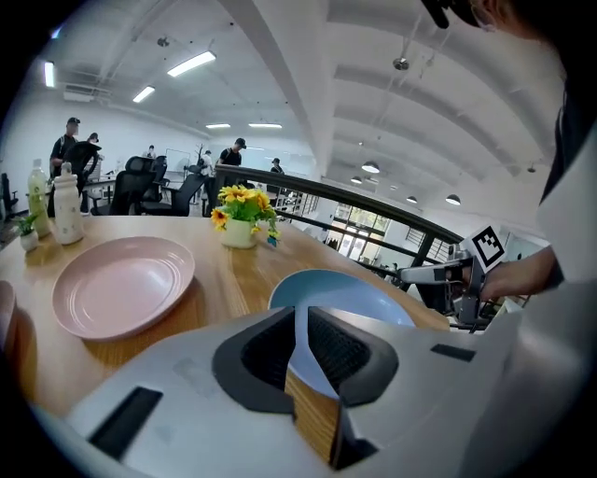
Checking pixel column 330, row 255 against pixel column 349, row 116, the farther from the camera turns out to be pixel column 349, row 116.
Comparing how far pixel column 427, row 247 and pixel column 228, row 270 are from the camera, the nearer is pixel column 228, row 270.
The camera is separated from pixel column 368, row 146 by 4381 millimetres.
